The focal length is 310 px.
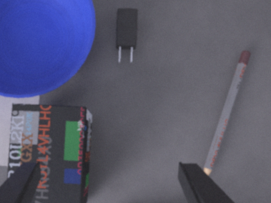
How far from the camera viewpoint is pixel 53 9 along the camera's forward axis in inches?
13.61

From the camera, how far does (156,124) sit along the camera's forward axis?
341mm

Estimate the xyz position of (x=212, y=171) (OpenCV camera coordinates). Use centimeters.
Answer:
(8.2, 7.5, 33.8)

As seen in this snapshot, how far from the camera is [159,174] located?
33.4 cm

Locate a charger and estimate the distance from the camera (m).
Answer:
(126,30), 0.336 m

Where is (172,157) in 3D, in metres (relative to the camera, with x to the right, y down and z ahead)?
(0.040, 0.060, 0.338)

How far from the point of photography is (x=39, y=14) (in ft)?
1.13

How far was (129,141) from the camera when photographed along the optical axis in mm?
337

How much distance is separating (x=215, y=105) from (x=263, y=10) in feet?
0.39

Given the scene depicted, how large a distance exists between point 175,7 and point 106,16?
3.04 inches

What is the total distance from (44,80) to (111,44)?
0.277ft

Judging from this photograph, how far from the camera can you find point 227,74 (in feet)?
1.16

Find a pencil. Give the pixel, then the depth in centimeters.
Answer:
(227,112), 33.9 centimeters

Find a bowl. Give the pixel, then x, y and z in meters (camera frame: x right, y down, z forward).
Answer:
[21, 25], at (-0.127, -0.085, 0.342)

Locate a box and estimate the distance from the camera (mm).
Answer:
(56, 154), 255 mm

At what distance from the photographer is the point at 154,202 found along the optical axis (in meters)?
0.33

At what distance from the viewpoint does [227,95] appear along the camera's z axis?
0.34m
